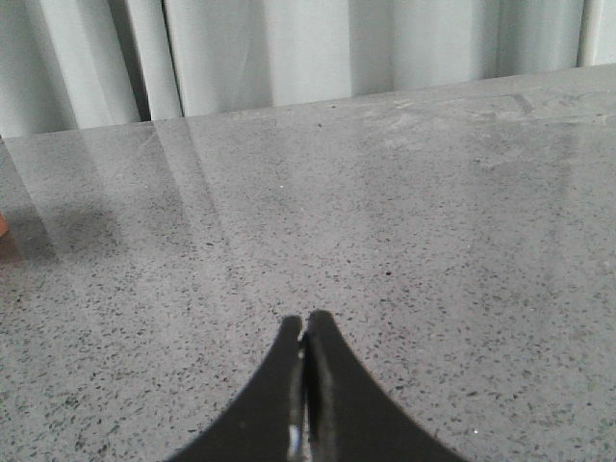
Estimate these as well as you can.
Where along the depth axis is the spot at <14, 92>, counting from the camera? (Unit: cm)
It's about 63.9 centimeters away.
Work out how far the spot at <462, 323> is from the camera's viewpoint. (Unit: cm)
Its depth is about 22.6 centimeters.
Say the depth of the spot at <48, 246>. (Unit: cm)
35.0 centimeters, roughly.
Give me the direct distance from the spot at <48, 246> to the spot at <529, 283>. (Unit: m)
Estimated: 0.321 meters.
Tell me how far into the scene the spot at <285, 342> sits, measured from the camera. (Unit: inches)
Approximately 3.8 inches.
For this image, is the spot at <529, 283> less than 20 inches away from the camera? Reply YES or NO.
YES
